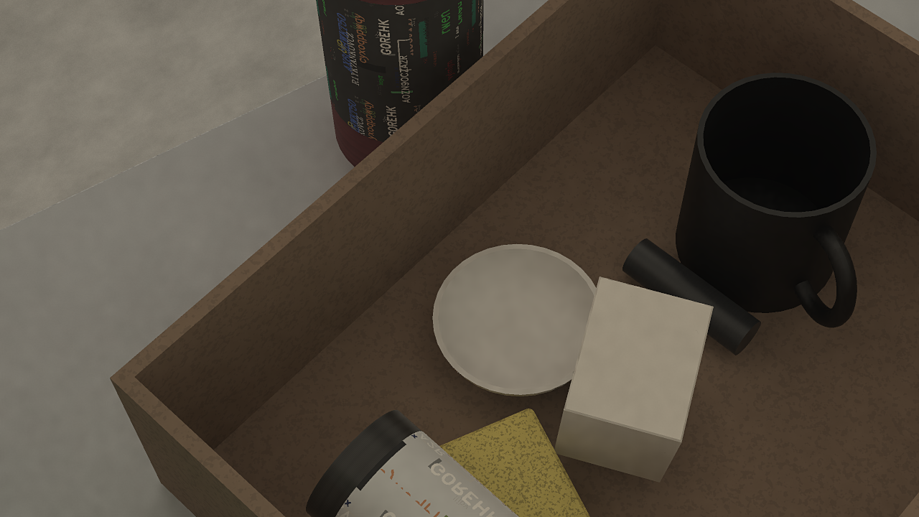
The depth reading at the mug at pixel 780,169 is 32 in.
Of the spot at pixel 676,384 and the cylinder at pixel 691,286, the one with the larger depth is the cylinder at pixel 691,286.
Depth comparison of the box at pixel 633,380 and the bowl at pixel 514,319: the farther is the bowl.
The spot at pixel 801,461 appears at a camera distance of 29 in.
